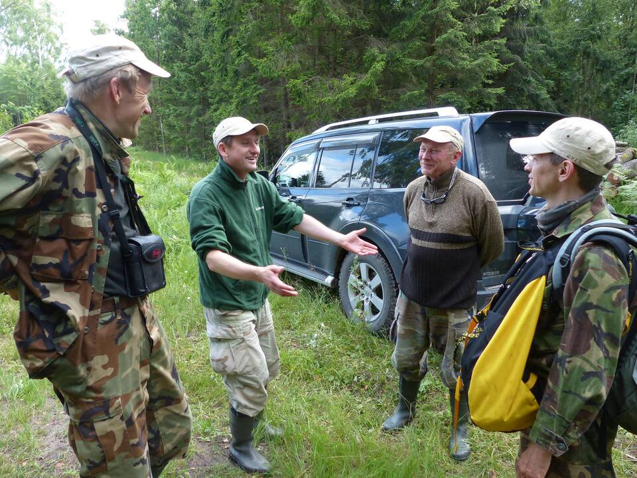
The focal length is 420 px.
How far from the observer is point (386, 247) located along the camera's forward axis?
3863 millimetres

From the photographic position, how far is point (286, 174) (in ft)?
19.5

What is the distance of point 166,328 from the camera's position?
4.56 metres

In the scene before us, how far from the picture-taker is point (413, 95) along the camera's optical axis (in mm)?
11906

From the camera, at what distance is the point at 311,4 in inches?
444

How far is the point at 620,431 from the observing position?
3.00 meters

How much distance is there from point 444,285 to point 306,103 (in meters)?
10.3

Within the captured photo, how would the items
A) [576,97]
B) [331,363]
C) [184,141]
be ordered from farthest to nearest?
[184,141], [576,97], [331,363]

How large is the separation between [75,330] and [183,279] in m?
4.37

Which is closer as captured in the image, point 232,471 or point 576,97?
point 232,471

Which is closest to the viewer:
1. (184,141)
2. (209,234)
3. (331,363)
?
(209,234)

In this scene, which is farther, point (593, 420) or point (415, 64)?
point (415, 64)

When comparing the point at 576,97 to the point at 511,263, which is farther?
the point at 576,97

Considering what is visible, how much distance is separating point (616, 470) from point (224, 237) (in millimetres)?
2739

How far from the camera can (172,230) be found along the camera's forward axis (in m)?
7.65

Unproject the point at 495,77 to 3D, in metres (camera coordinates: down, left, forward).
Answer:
(-5.79, -6.33, 15.13)

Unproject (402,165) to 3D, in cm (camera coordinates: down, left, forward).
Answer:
(-70, -80, 402)

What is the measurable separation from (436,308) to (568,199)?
141cm

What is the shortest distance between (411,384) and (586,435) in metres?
1.69

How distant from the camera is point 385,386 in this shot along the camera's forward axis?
3510 millimetres

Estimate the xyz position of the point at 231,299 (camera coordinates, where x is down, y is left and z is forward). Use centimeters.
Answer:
(36, 52, 254)

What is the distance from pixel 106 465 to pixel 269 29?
14.0m

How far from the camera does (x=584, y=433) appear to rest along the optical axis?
4.91ft
